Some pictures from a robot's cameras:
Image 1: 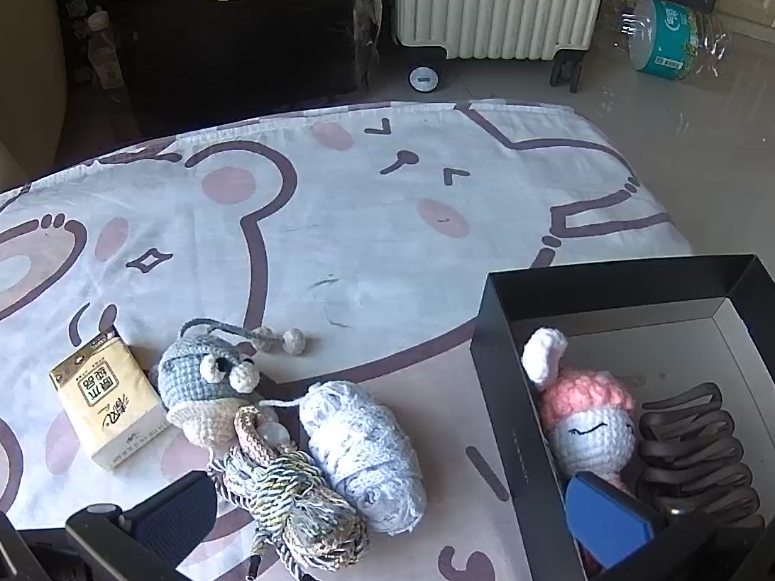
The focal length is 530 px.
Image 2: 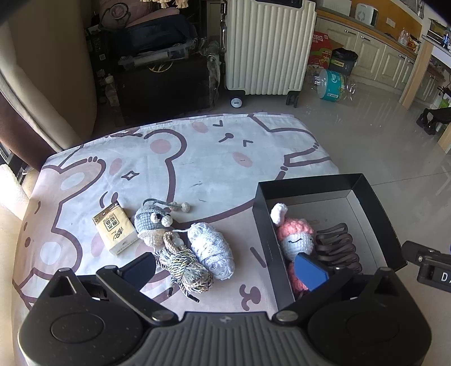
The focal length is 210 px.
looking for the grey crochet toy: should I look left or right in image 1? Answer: left
